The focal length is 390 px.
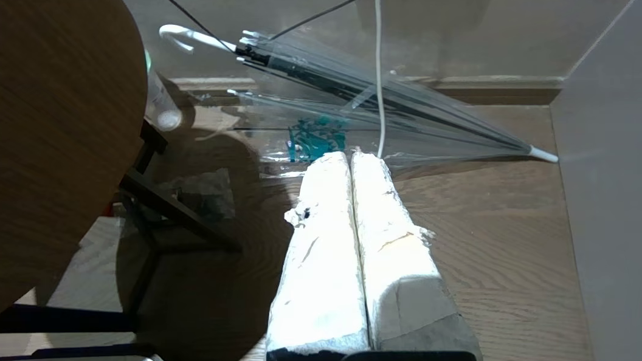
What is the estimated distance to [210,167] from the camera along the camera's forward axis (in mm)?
785

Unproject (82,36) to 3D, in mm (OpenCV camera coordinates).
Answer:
(-156, -94, 252)

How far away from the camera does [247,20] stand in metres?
0.616

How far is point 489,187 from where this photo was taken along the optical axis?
740 mm

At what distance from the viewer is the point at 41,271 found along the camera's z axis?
27.5cm

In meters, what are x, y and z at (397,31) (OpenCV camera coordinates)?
(0.122, -0.238, 0.632)

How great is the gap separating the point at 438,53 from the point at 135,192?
541mm

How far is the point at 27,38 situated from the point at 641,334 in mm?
740

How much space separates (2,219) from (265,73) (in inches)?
18.05

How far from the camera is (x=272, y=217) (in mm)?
739

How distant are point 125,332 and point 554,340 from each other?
29.14 inches

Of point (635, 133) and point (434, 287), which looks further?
point (635, 133)

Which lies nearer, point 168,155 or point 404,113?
point 404,113

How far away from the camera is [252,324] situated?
676mm

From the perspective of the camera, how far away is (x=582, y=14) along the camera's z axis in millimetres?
580

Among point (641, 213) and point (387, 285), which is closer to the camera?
point (387, 285)

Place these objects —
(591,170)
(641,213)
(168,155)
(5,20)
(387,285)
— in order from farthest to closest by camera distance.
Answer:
(168,155) → (591,170) → (641,213) → (5,20) → (387,285)

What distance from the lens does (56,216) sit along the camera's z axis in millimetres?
262

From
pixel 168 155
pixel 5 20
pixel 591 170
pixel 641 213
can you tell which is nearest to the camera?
pixel 5 20

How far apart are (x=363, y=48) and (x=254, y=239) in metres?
0.391

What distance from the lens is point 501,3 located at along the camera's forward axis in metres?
0.569

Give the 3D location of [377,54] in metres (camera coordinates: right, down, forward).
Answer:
(0.086, -0.195, 0.610)

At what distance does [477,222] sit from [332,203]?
693 mm
